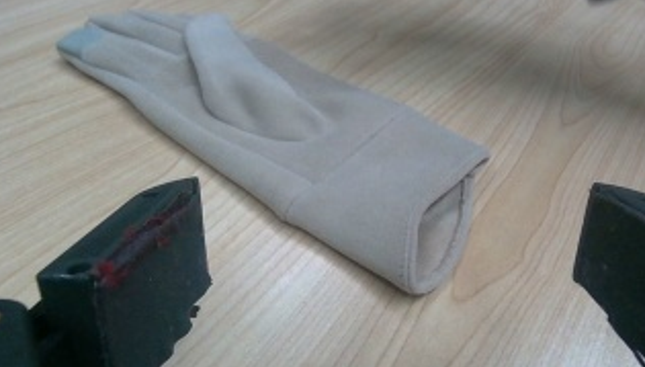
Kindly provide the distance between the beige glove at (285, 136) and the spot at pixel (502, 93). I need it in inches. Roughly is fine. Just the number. 5
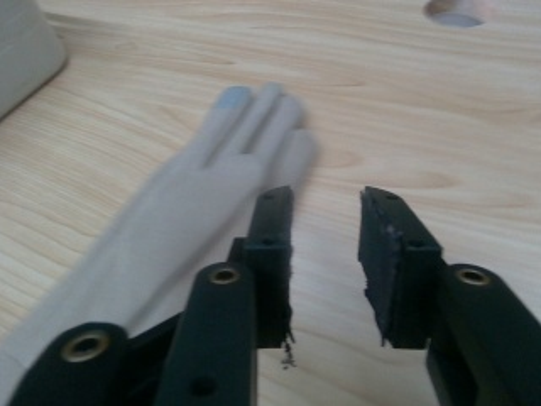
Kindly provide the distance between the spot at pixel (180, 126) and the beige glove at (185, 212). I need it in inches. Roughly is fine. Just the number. 4
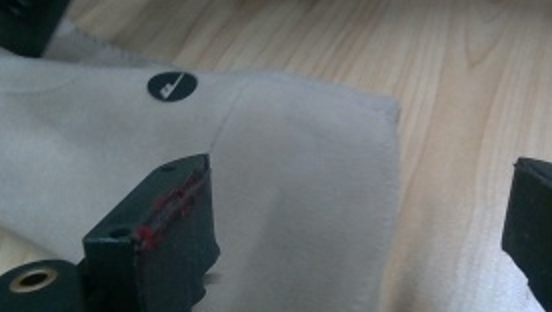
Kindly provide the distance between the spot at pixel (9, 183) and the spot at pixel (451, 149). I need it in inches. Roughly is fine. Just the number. 6
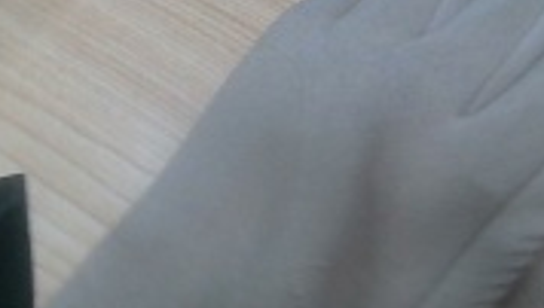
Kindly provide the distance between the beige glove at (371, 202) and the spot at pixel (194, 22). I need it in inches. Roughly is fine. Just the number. 4
